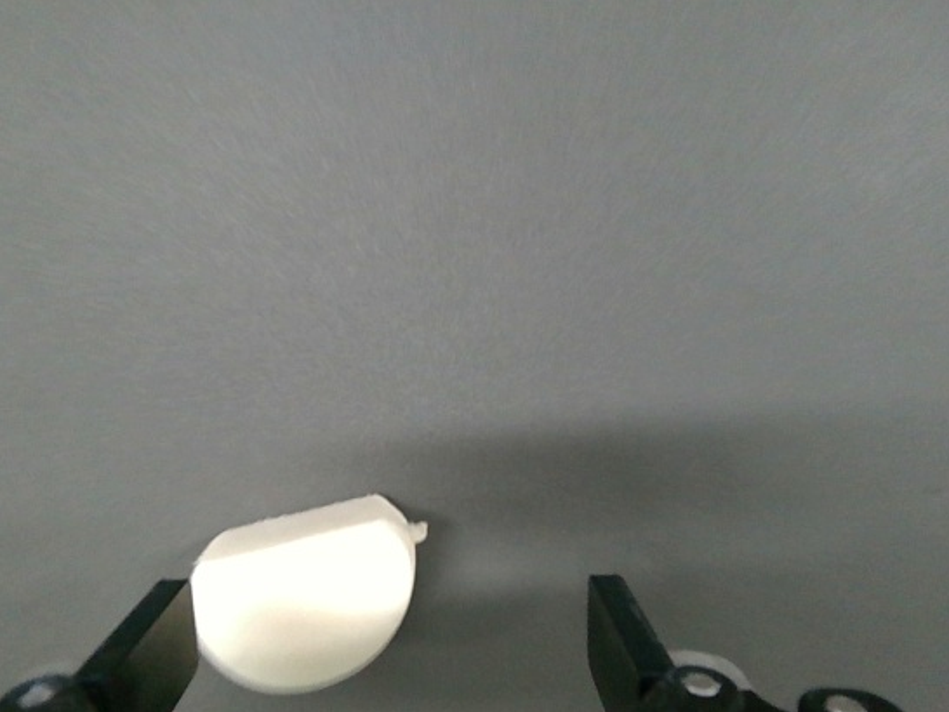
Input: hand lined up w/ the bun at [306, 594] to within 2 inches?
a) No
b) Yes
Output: b
